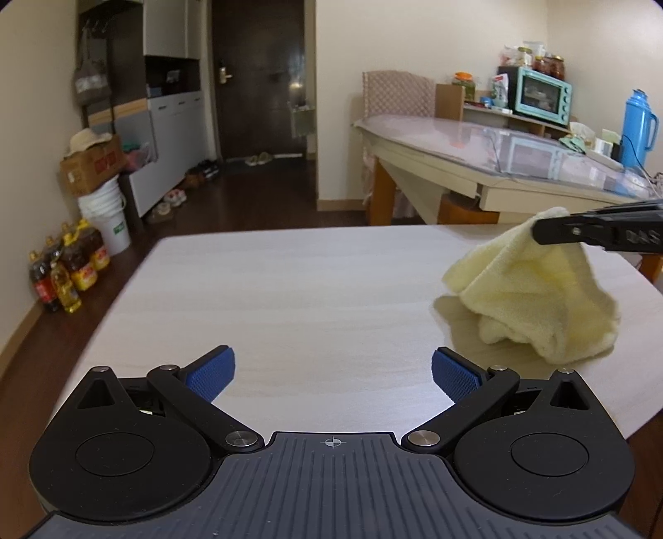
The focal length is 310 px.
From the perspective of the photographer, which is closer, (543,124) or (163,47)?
(543,124)

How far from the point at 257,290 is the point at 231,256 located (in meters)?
0.09

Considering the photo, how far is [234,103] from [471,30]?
2.49 meters

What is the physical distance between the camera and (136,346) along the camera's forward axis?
24.9cm

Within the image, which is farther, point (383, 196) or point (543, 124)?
point (543, 124)

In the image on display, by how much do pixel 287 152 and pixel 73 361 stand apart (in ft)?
9.38

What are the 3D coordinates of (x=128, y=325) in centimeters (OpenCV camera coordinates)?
(-21.3, 5.5, 27.2)

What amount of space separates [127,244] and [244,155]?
6.314 ft

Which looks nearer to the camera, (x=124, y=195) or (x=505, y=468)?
(x=505, y=468)

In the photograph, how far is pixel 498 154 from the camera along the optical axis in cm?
54.0

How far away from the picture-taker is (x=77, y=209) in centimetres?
141.6

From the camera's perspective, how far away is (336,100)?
1650 mm

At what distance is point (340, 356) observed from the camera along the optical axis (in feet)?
0.82

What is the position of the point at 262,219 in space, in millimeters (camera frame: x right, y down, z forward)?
(-452, -352, 1979)

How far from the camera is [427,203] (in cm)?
60.1

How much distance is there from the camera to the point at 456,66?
58.45 inches

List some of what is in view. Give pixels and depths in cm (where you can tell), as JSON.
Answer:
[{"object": "pale yellow towel", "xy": [535, 290], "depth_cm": 21.7}, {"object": "cardboard box", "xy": [90, 166], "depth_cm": 127.5}, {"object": "teal oven", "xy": [543, 95], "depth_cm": 133.7}, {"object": "white table", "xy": [289, 290], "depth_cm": 32.6}, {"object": "blue flask", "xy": [638, 125]}, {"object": "white bucket", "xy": [105, 220], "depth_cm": 147.3}]

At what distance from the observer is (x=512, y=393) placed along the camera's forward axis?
80 millimetres
